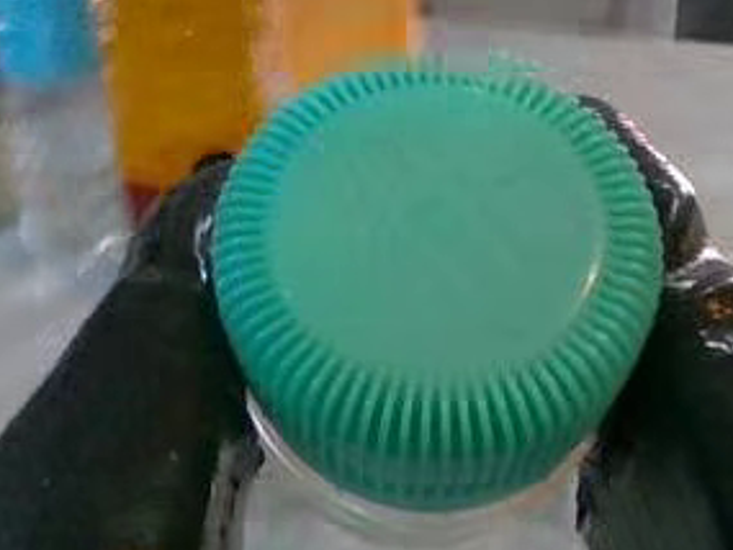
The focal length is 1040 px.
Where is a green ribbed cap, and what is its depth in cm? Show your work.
Location: (435, 278)
Edge pixels: (214, 289), (659, 289)
Apparent size = 659 - 214 = 445 px
Physical size ≈ 3.1 cm
Depth = focal length · physical size / apparent size = 1040 · 3.1 / 445 = 7.2 cm
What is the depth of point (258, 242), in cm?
7.4
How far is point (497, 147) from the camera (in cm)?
7.7
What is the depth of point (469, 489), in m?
0.07
